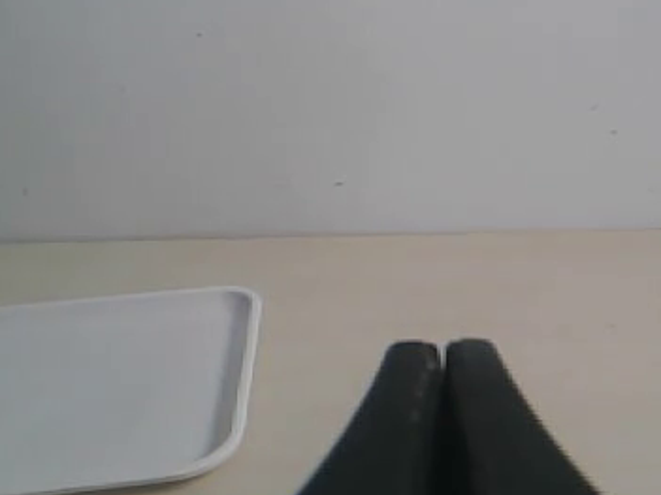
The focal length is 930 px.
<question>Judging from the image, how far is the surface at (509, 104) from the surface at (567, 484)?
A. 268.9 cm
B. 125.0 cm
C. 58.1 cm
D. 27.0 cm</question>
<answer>C</answer>
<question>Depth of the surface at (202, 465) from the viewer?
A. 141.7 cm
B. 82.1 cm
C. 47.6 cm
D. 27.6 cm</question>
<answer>C</answer>
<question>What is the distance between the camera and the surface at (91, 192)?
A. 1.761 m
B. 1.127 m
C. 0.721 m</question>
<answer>C</answer>
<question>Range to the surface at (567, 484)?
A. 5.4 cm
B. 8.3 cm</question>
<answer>B</answer>
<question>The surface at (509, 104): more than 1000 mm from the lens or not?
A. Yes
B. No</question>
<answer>B</answer>
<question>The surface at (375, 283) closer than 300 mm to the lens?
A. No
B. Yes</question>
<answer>A</answer>
